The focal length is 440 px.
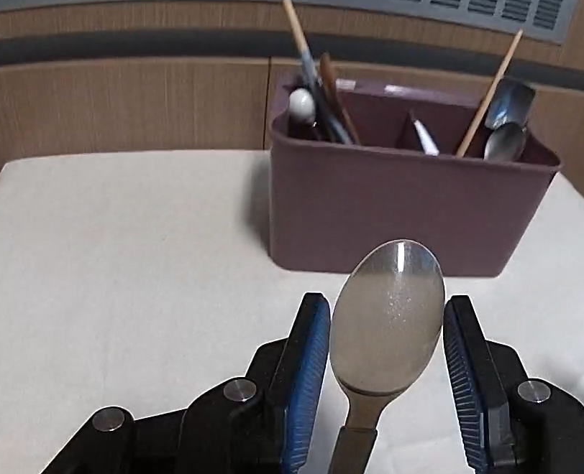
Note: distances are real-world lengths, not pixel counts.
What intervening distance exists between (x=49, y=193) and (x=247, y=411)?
33.8 centimetres

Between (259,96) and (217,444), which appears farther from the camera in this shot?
(259,96)

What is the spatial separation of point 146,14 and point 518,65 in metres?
0.36

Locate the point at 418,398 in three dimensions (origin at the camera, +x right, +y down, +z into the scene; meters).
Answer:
(0.069, 0.095, 0.237)

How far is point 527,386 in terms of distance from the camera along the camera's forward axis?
76mm

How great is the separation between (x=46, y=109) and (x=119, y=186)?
0.11m

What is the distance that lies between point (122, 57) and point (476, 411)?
0.38 meters

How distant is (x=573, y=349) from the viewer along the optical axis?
0.850ft

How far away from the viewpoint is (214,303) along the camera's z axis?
28.2 cm

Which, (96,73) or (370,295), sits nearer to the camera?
(370,295)

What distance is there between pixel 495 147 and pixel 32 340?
347 millimetres

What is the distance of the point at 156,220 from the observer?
1.095ft

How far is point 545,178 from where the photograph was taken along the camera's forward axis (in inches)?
9.60

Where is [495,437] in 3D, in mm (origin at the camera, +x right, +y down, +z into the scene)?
(35, 38, 69)

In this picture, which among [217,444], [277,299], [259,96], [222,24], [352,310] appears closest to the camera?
[217,444]

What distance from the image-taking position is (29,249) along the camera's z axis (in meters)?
0.30

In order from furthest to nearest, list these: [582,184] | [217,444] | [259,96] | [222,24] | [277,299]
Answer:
[582,184]
[259,96]
[222,24]
[277,299]
[217,444]

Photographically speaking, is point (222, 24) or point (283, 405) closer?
point (283, 405)

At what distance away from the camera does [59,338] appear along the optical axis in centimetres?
24.8

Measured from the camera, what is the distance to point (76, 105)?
359 mm

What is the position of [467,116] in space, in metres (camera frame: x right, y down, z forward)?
(0.127, -0.088, 0.297)

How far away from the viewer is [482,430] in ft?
0.23

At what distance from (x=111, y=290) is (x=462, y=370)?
0.25m
